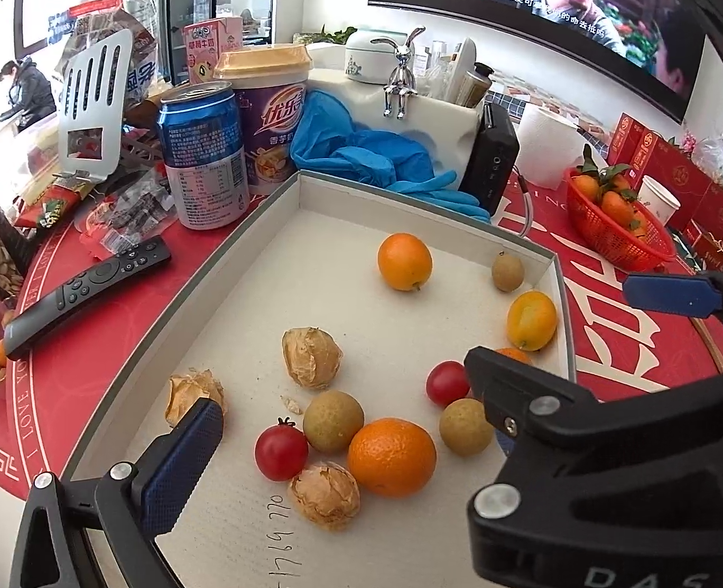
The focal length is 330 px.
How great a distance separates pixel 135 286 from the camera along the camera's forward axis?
0.195 meters

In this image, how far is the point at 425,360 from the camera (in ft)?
0.581

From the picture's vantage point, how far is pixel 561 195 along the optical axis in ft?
1.223

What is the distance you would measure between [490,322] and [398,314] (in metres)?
0.063

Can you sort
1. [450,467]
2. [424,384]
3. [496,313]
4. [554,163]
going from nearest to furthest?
[450,467] → [424,384] → [496,313] → [554,163]

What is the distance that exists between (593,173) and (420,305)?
0.925ft

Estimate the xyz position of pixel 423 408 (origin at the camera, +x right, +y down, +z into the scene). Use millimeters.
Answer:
(32, 59, 158)

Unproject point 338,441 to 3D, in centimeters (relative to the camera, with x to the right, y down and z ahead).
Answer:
(-1.0, 6.2, 12.6)

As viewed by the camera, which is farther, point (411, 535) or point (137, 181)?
point (137, 181)

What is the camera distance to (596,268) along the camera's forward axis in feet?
0.883

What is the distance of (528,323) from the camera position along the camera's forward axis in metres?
0.172

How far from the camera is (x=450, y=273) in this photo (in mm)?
227

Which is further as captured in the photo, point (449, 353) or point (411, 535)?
point (449, 353)

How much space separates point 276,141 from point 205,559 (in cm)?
28.4

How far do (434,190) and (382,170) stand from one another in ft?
0.155

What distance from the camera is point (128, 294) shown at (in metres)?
0.190

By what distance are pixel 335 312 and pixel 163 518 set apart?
148 millimetres

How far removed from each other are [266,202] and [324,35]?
6.157 feet

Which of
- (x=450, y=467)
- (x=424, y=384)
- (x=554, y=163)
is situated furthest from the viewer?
(x=554, y=163)

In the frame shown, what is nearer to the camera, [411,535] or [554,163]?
[411,535]

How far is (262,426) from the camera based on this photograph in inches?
5.57

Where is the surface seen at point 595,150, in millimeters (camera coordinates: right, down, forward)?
(336, -210, 345)

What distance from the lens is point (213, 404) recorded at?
9.5 cm
